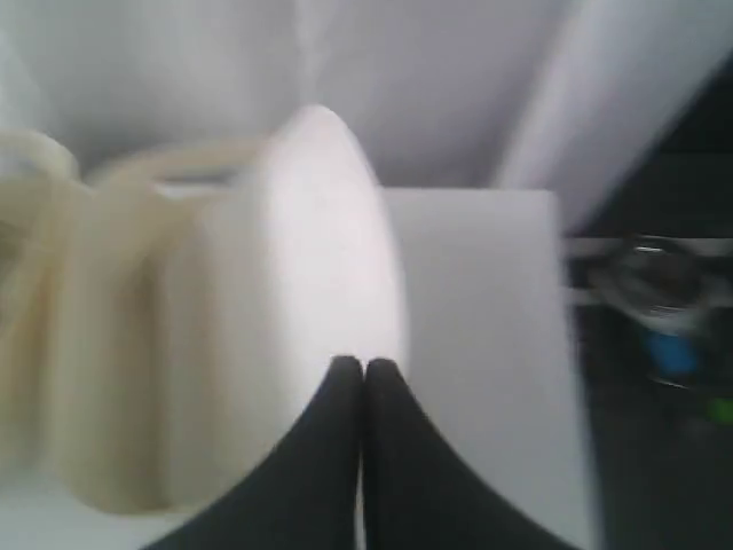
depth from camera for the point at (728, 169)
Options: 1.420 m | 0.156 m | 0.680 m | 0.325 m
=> 1.420 m
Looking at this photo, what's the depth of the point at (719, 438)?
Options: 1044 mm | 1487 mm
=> 1044 mm
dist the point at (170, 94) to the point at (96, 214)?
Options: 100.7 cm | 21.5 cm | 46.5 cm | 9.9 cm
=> 21.5 cm
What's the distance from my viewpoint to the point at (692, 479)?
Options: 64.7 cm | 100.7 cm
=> 100.7 cm
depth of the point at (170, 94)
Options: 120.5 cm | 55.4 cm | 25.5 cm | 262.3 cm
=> 55.4 cm
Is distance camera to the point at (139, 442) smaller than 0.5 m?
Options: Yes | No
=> Yes
